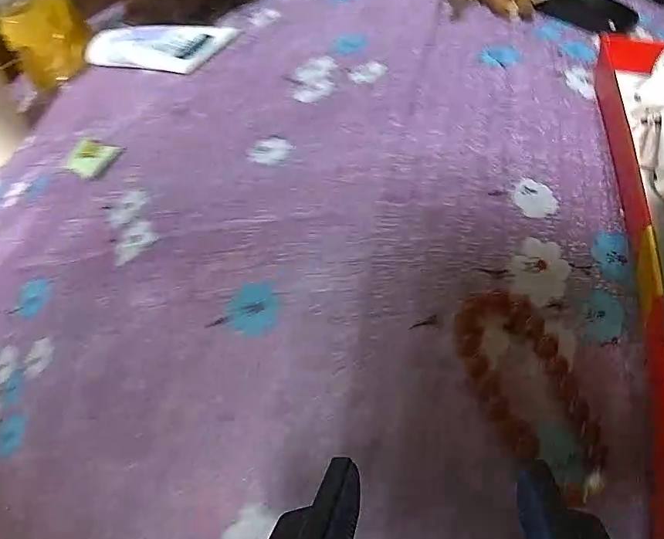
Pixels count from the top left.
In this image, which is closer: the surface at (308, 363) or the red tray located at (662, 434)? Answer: The red tray located at (662, 434).
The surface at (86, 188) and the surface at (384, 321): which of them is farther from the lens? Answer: The surface at (86, 188).
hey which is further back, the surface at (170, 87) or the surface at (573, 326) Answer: The surface at (170, 87).
